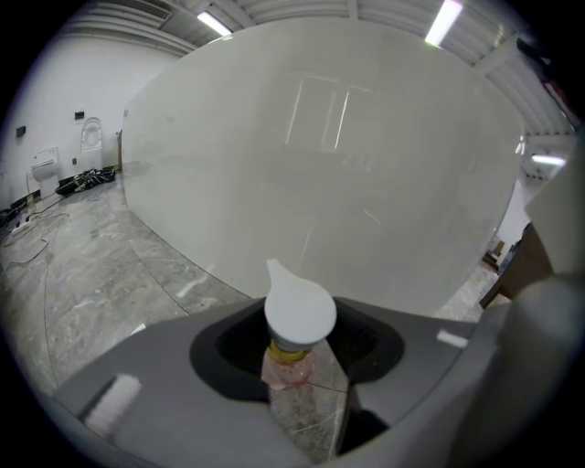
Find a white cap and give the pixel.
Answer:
[299, 313]

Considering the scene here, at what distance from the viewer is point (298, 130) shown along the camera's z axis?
0.505 m

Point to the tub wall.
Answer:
(320, 164)

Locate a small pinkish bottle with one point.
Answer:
[293,369]
